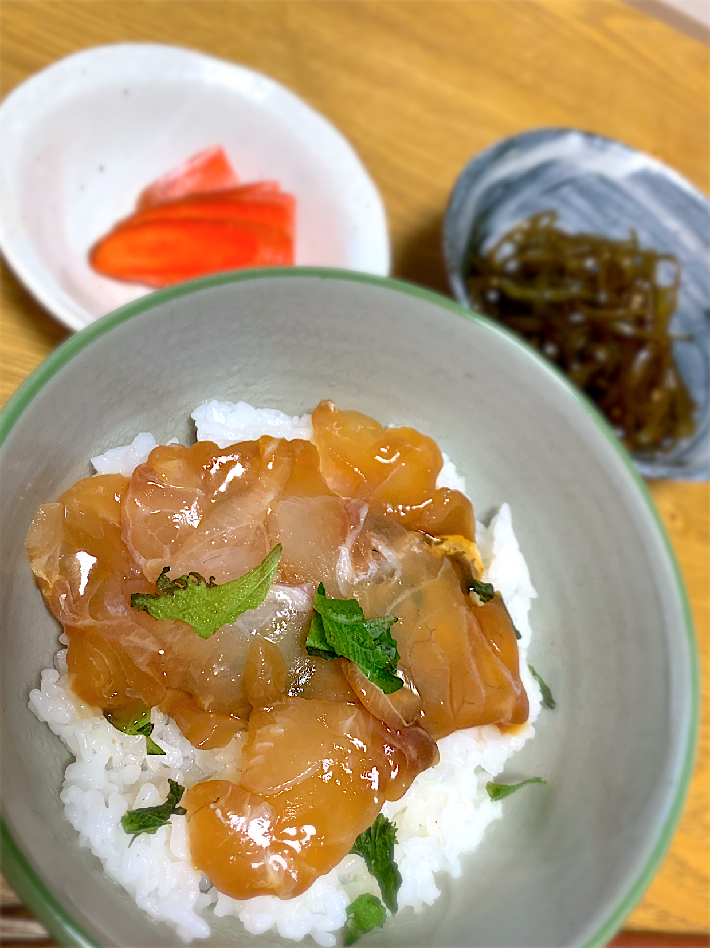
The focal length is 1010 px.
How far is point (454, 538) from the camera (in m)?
0.211
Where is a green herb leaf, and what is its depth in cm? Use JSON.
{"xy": [209, 596], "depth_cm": 18.3}
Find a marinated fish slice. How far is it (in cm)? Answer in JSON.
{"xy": [135, 636], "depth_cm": 18.4}
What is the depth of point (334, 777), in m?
0.180
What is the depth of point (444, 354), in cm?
21.8
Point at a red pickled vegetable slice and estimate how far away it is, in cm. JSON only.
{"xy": [188, 249], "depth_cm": 30.3}
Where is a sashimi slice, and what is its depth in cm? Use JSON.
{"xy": [299, 796], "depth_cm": 17.9}
